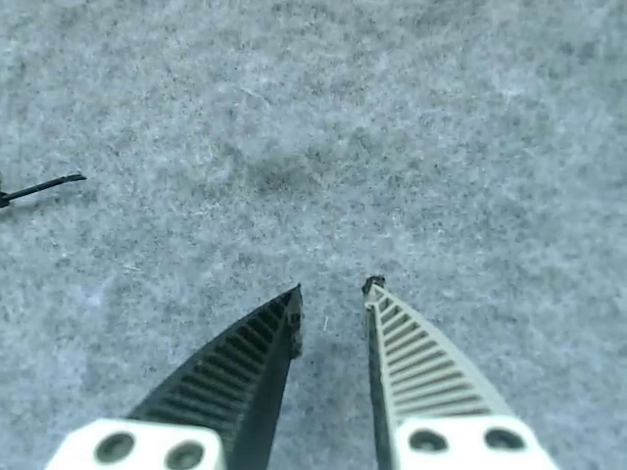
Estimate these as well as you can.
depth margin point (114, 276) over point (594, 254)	3 centimeters
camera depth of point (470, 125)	13 centimeters
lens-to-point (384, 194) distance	13 centimeters
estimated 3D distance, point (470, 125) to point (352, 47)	4 centimeters
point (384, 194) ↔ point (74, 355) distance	12 centimeters
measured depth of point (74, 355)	15 centimeters
